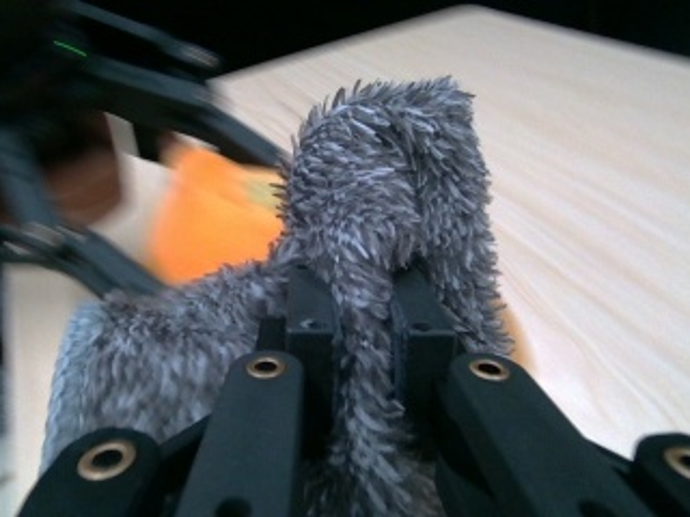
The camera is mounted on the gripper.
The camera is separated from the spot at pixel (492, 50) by 52.7cm.
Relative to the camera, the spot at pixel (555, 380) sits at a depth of 22.0cm.
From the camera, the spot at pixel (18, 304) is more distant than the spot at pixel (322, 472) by 19.4cm.
